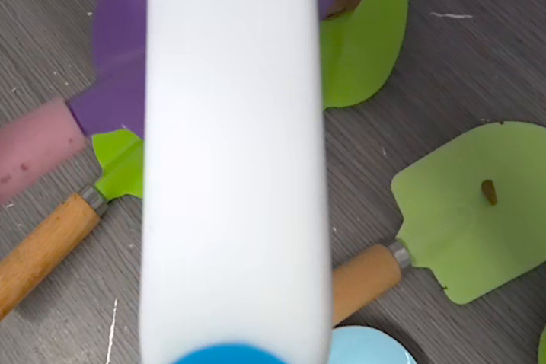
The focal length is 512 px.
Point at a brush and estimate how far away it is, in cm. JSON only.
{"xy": [231, 108], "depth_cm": 8.4}
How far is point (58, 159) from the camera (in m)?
0.16
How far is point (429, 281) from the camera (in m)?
0.27
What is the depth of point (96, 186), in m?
0.29
